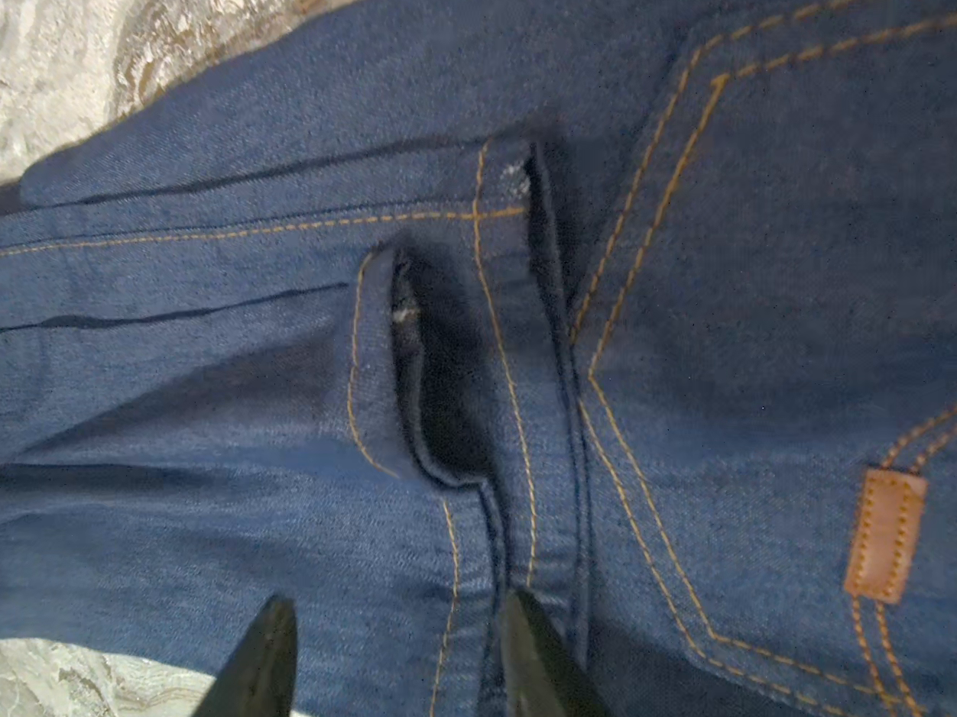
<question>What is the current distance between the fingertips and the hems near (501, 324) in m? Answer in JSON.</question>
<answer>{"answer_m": 0.08}</answer>
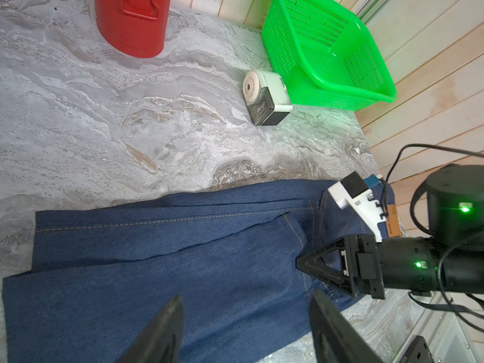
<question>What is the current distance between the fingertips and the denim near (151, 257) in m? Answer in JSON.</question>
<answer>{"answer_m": 0.17}</answer>
